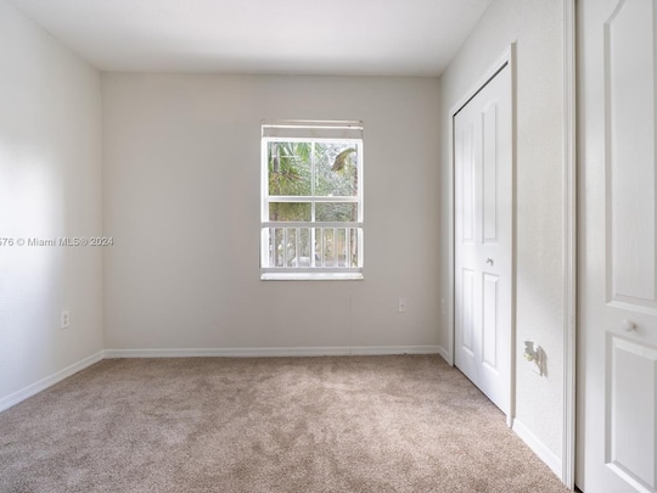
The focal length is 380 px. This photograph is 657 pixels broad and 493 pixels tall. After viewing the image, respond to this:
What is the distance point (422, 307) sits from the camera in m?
3.43

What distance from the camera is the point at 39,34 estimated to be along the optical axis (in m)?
2.74

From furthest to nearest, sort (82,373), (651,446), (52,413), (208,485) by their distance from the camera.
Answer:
(82,373)
(52,413)
(208,485)
(651,446)

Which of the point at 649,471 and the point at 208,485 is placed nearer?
the point at 649,471

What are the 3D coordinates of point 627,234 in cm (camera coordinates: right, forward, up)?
(104, 126, 4)

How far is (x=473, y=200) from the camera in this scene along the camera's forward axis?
2.60m

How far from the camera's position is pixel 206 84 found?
3405mm

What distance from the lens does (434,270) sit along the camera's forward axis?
3425 millimetres

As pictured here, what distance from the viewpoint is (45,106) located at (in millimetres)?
2799

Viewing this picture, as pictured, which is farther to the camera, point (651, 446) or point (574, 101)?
point (574, 101)

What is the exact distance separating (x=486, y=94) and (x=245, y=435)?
2501mm

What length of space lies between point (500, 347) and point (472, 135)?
1.45 meters

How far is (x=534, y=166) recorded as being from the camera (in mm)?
1802

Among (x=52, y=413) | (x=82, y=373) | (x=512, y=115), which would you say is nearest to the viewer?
(x=512, y=115)

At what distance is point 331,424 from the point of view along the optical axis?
214 centimetres

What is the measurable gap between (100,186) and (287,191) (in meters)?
1.63

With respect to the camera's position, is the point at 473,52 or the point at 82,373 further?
the point at 82,373

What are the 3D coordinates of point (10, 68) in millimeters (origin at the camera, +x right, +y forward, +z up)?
(-2017, 2486, 1131)

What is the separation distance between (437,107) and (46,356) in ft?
12.1

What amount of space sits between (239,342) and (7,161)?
2095 mm

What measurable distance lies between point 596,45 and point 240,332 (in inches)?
124

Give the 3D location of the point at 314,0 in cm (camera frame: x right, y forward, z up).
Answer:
(-8, 233, 153)

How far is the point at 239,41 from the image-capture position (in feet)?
9.33
